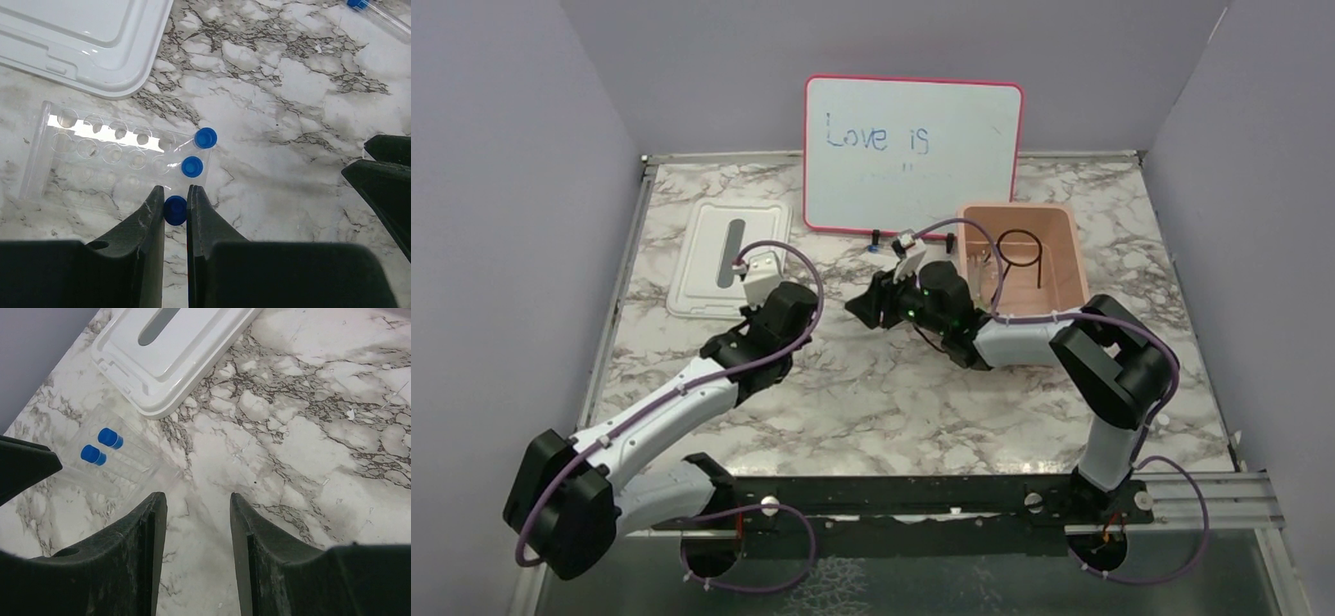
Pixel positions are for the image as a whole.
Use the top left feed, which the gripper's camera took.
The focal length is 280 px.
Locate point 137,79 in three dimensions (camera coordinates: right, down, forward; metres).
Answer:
(-0.058, -0.064, 0.235)

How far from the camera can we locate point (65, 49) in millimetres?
222

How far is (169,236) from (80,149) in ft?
0.356

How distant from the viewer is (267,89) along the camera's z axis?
272mm

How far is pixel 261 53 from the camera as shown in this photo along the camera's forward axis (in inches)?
10.76

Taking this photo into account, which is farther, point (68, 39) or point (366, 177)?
point (68, 39)

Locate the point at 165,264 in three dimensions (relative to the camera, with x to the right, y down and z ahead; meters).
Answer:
(-0.036, 0.098, 0.243)

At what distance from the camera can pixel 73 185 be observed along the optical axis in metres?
0.232

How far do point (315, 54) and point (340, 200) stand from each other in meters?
0.148

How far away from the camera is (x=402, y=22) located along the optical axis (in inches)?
12.10

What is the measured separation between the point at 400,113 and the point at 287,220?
0.168m

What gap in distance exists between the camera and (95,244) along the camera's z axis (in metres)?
0.072

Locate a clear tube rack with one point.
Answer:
(79,167)

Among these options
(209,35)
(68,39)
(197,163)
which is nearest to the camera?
(197,163)

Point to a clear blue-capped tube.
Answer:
(175,211)

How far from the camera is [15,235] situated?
22.0 centimetres

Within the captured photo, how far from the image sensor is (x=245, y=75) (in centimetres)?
26.9

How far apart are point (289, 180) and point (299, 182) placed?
0.037 feet

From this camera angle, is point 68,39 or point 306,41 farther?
point 306,41
